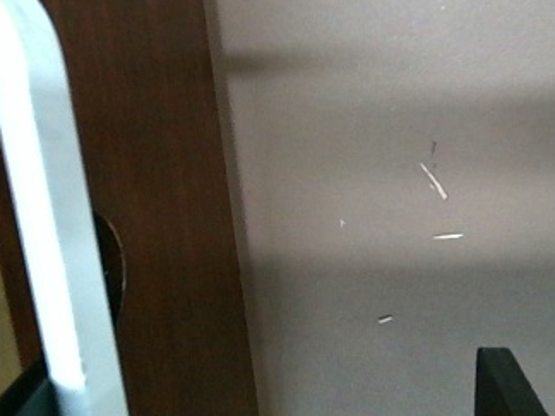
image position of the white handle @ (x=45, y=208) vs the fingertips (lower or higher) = Higher
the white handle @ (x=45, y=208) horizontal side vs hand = Left
